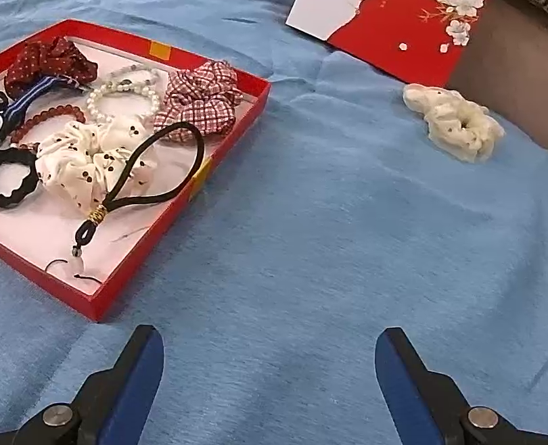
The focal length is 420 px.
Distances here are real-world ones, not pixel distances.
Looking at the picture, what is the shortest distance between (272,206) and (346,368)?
5.24 inches

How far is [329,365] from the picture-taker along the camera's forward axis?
0.242 meters

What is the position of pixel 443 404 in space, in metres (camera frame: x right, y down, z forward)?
(0.036, 0.039, 0.078)

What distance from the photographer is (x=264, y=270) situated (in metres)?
0.278

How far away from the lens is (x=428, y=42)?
479 mm

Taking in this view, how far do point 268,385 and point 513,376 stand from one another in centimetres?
18.8

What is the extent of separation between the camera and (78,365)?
203 millimetres

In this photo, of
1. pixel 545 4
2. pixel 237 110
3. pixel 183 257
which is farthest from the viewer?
pixel 545 4

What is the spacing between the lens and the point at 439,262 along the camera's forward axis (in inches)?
12.48

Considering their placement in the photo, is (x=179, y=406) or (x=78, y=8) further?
(x=78, y=8)

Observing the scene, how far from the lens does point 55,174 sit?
0.775ft

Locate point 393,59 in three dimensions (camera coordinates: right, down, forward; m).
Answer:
(0.158, -0.215, 0.504)

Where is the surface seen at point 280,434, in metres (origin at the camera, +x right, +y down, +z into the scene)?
(0.004, 0.116, 0.206)

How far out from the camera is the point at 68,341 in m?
0.210

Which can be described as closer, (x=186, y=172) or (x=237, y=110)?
(x=186, y=172)

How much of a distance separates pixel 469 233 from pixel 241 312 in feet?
0.729

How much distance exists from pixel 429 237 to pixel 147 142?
23.3 centimetres

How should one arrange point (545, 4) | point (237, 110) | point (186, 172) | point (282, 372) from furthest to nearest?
point (545, 4) → point (237, 110) → point (186, 172) → point (282, 372)

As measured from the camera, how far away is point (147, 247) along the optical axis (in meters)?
0.251

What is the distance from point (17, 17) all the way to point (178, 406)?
536 mm

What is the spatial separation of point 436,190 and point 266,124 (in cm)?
17.2

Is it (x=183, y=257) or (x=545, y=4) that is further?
(x=545, y=4)

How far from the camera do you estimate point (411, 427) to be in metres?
0.083
